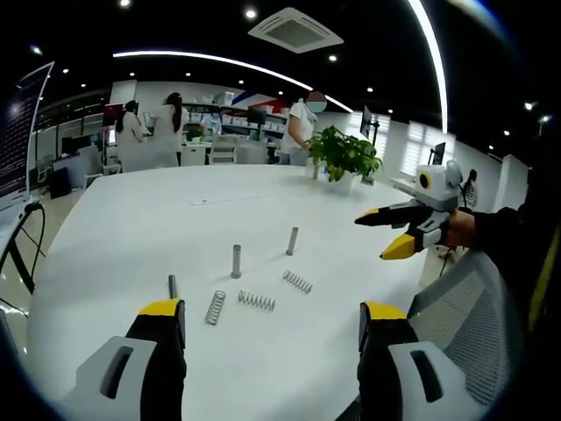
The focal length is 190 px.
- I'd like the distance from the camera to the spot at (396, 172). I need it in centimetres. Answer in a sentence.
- Relative to the camera, the spot at (396, 172) sits at a depth of 431.2 cm.
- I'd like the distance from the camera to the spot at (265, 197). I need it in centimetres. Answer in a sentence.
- Relative to the camera, the spot at (265, 197) sits at a depth of 66.6 cm.
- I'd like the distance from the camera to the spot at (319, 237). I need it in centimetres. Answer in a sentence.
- Relative to the camera, the spot at (319, 237) sits at a depth of 45.2 cm.
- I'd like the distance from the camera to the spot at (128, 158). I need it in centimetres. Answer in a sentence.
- Relative to the camera, the spot at (128, 158) sits at a depth of 84.9 cm.
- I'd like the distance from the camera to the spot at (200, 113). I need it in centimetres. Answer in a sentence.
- Relative to the camera, the spot at (200, 113) sits at a depth of 438.0 cm.
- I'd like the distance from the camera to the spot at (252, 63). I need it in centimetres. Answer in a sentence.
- Relative to the camera, the spot at (252, 63) sits at a depth of 289.8 cm.
